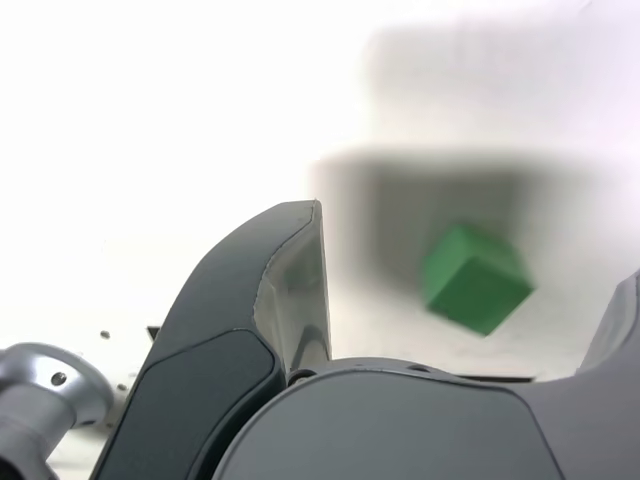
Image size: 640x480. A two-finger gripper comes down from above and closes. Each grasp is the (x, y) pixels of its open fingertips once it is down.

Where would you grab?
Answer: [[394, 252], [536, 283]]

